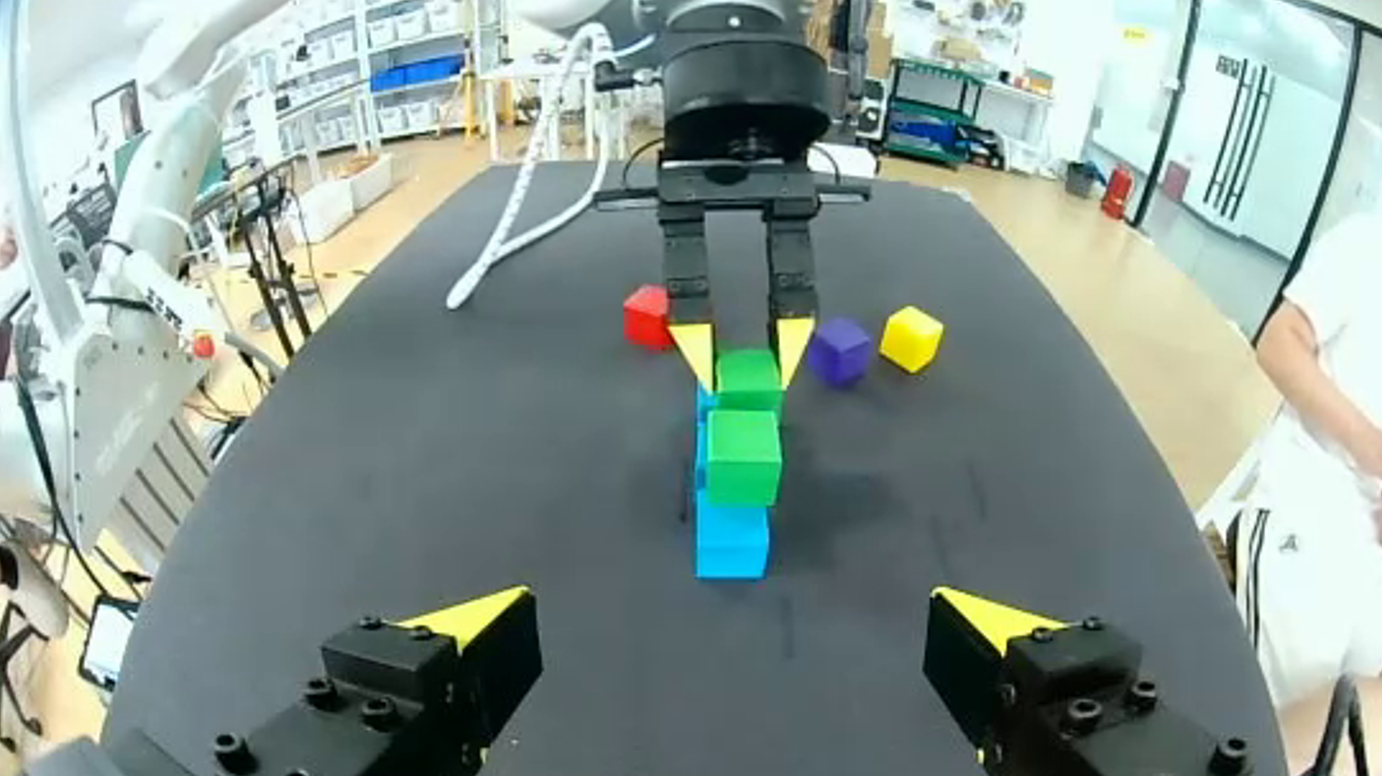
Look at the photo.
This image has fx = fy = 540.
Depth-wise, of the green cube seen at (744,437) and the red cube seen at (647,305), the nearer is the green cube.
